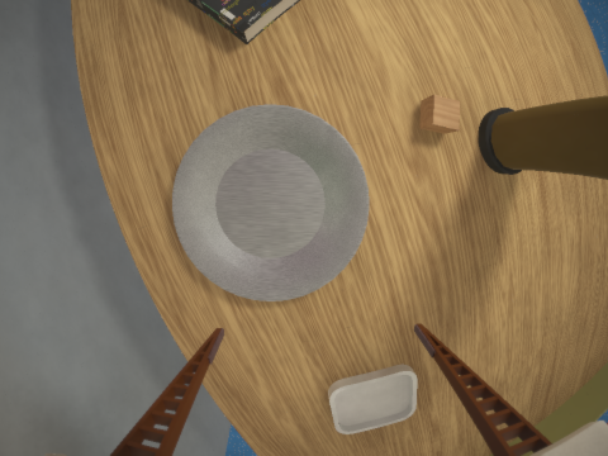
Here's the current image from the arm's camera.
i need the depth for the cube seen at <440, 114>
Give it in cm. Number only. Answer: 28
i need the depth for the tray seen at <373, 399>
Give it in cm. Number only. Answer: 38
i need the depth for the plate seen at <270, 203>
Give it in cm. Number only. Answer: 31
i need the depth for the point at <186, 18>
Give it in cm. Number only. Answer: 27
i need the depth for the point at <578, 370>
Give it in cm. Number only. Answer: 43
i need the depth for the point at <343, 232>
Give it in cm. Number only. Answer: 31
